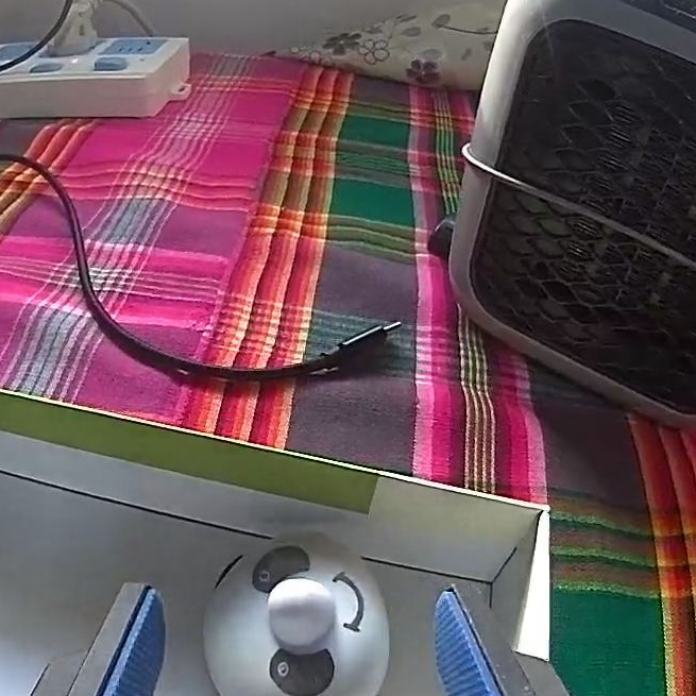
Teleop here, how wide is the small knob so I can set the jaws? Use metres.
About 0.013 meters.

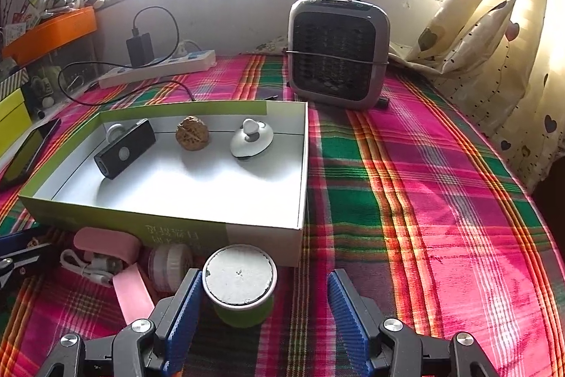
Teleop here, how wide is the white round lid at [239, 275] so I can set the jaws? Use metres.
About 0.033 meters.

